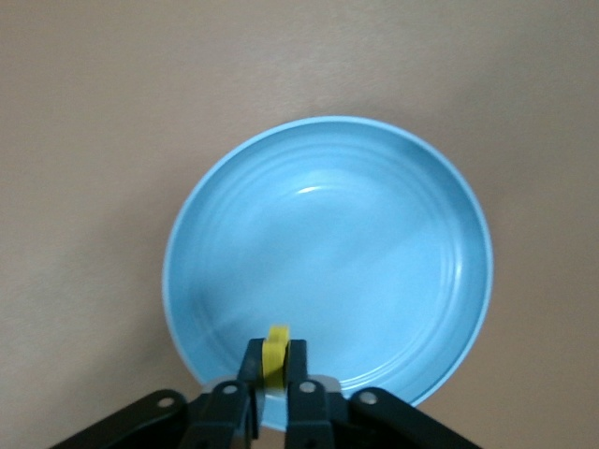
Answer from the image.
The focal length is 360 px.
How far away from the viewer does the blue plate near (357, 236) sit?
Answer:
In camera coordinates, the blue plate near (357, 236) has a depth of 23.4 cm.
